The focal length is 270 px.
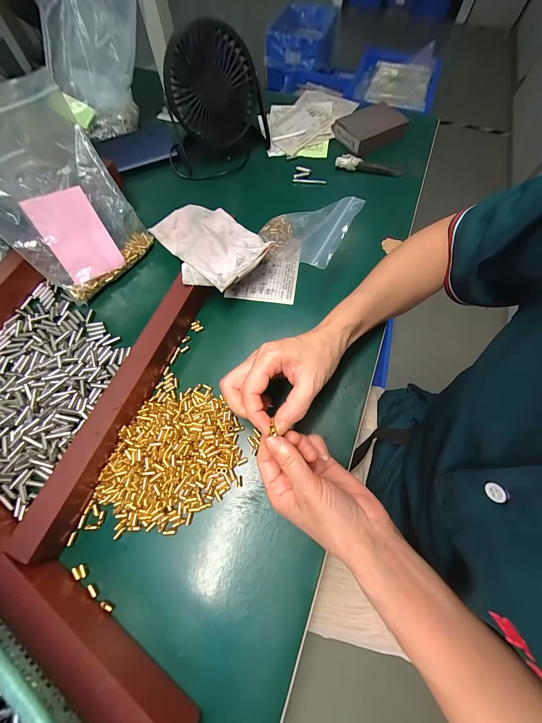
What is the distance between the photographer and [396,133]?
0.42 meters

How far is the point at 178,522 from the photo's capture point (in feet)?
0.81

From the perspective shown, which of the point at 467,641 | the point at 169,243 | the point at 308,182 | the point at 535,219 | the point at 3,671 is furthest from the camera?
the point at 308,182

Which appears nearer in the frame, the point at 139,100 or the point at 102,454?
the point at 102,454

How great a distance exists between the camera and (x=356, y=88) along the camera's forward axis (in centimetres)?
92.7

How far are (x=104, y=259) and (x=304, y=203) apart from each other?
1.047 feet

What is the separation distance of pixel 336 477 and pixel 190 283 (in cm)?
24.8

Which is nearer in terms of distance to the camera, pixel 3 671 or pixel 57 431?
pixel 3 671

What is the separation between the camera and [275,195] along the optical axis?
44.2cm

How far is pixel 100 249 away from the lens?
1.100 ft

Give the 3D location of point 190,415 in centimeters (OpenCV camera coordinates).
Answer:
(-8.1, 5.5, 27.0)

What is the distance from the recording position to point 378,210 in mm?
429

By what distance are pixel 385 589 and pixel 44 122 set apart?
2.258 feet

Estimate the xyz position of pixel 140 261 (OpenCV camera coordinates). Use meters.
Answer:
(-0.179, -0.137, 0.368)

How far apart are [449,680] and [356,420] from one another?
180 mm

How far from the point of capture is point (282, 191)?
43.2 cm

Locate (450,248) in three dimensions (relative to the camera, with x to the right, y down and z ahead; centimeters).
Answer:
(18.3, -11.5, 27.4)

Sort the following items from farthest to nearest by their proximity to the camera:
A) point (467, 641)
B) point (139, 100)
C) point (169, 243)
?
point (139, 100) > point (169, 243) > point (467, 641)

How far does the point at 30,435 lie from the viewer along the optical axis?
0.27 meters

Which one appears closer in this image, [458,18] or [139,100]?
[139,100]

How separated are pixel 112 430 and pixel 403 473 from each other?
34.1 cm

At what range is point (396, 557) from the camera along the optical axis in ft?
0.63

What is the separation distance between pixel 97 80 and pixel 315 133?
1.172 feet
